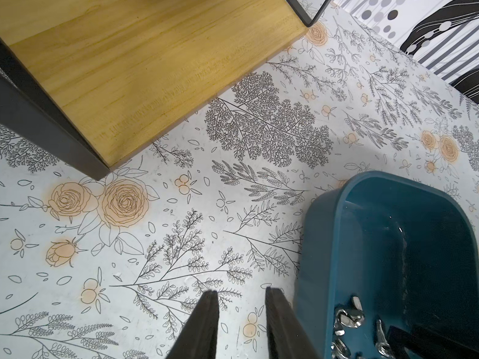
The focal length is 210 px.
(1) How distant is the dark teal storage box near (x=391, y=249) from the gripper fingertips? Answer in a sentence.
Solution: Measured from the fingertips, the dark teal storage box is 24 cm away.
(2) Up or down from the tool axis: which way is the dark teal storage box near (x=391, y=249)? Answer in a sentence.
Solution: In gripper coordinates, pointing straight at the dark teal storage box near (x=391, y=249) requires the gripper to move down.
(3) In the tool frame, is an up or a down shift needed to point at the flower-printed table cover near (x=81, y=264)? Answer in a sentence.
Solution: In the gripper frame, pointing straight at the flower-printed table cover near (x=81, y=264) requires the gripper to move down.
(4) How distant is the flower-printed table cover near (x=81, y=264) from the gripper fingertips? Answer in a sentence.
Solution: Measured from the fingertips, the flower-printed table cover is 14 cm away.
